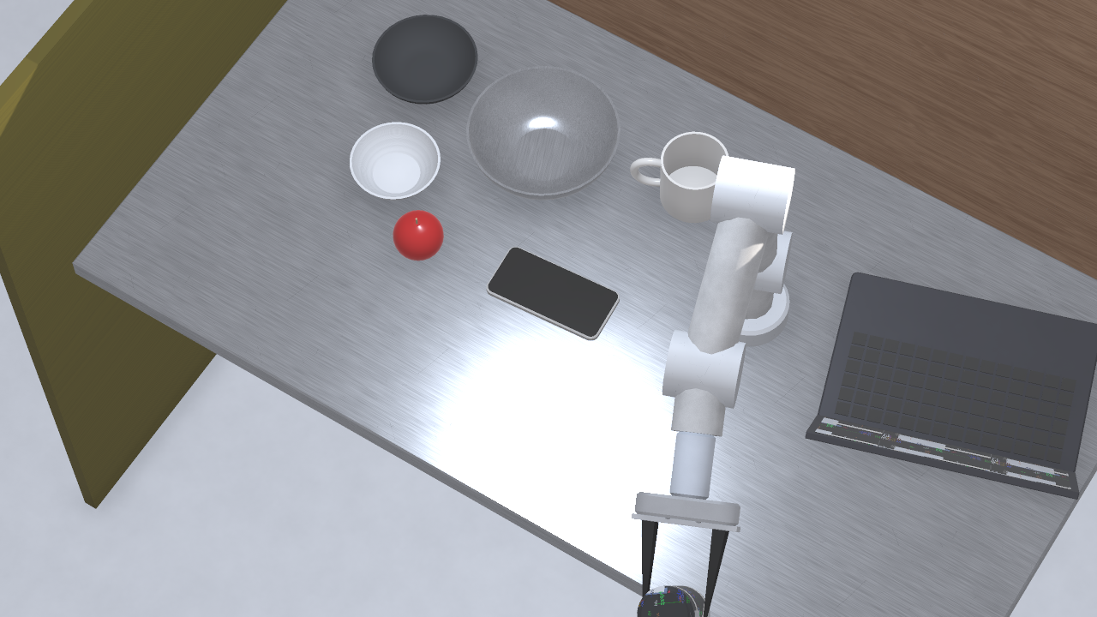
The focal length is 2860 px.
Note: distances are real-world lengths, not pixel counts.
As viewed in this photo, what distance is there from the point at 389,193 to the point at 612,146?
0.277 m

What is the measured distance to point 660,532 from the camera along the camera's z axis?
10.689ft

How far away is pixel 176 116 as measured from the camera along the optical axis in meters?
3.783

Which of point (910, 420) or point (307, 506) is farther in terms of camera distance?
point (307, 506)

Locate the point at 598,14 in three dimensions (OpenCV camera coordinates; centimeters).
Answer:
(7.4, -43.5, 424.3)

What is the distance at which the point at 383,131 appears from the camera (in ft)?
11.482

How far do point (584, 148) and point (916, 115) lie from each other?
0.664 m

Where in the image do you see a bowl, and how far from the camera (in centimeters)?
[394, 160], 350.4 centimeters

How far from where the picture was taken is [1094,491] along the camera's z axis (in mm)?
4159

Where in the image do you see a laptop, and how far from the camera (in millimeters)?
(959,384), 3330 millimeters

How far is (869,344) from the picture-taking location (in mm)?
3357

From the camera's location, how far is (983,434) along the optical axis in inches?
129.81

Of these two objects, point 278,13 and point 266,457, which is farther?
point 266,457

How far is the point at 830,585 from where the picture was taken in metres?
3.222

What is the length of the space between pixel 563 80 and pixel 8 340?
1.203m

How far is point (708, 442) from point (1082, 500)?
124.3cm

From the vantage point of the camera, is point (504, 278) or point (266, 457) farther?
point (266, 457)

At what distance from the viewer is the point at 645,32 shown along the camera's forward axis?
13.805 ft

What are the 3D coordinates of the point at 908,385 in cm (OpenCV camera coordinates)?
(41.9, 8.9, 333.1)
